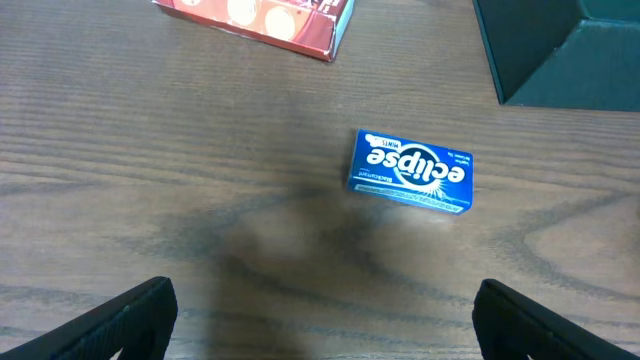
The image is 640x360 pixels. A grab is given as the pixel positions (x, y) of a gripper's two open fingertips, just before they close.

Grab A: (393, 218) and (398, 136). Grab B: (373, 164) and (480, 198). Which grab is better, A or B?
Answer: A

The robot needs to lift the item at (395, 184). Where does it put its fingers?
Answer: [[403, 232], [415, 131]]

